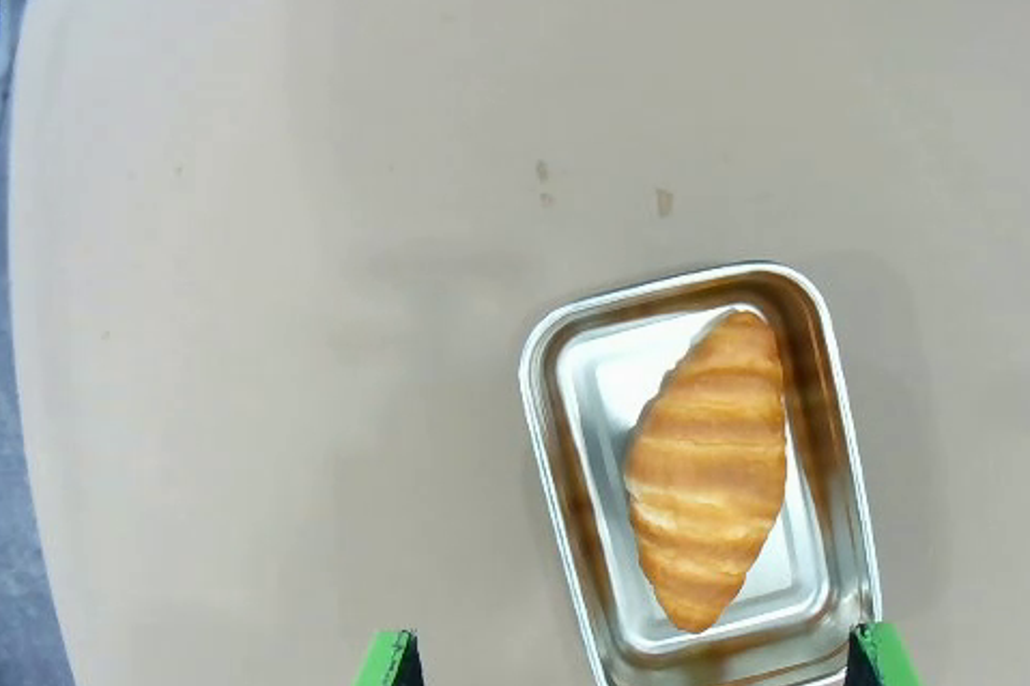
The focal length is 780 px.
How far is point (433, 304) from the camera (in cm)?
35.3
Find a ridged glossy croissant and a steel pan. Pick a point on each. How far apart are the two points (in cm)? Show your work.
Ridged glossy croissant: at (708, 467), depth ≈ 32.0 cm
Steel pan: at (568, 547), depth ≈ 34.2 cm
Gap in the image plane ≈ 6.9 cm
Depth gap = 34.2 − 32.0 = 2.2 cm
Straight-line distance = √(gap in the image plane² + depth gap²) = √(6.9² + 2.2²) = 7.2 cm
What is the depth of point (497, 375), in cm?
35.7
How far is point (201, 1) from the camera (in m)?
0.33
